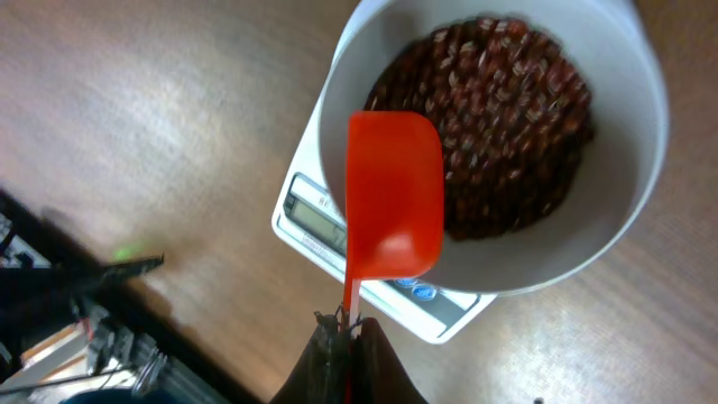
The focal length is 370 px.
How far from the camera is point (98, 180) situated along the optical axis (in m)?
0.36

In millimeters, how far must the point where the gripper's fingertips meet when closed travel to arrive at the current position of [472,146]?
110

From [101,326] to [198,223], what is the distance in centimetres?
19.6

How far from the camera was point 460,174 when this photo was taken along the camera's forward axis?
0.570 feet

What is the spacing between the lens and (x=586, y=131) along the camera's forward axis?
155mm

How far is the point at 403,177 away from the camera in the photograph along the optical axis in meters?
0.09

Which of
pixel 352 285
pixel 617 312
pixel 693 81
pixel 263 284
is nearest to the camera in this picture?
pixel 352 285

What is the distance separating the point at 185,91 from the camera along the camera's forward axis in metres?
0.28

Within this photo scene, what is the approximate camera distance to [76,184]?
0.38 m

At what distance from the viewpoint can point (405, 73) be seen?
168mm

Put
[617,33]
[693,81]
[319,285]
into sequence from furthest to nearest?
[319,285] > [693,81] > [617,33]

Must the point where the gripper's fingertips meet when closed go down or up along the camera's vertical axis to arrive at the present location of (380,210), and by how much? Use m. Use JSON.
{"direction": "up", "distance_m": 0.033}

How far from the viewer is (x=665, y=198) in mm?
186

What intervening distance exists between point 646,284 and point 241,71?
0.29 meters

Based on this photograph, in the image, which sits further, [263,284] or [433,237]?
[263,284]

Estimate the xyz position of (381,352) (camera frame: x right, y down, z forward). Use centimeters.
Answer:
(0.5, 3.0, 7.2)

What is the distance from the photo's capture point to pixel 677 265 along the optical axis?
0.637ft

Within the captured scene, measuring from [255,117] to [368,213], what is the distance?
201 millimetres

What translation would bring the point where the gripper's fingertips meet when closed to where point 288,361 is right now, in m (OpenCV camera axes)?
(-0.064, 0.118, 0.251)

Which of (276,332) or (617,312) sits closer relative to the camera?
(617,312)

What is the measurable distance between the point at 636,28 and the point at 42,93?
1.519 feet

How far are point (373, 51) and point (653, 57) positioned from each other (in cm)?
13.2

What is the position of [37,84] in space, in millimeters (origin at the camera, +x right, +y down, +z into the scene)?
(-305, -112, 346)

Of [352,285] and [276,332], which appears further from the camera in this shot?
[276,332]

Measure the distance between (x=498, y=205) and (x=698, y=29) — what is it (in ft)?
0.38

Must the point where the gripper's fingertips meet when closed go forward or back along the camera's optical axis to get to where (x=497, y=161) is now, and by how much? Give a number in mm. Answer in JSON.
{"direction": "forward", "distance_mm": 73}

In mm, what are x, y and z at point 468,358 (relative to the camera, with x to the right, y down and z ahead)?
(83, 116, 267)
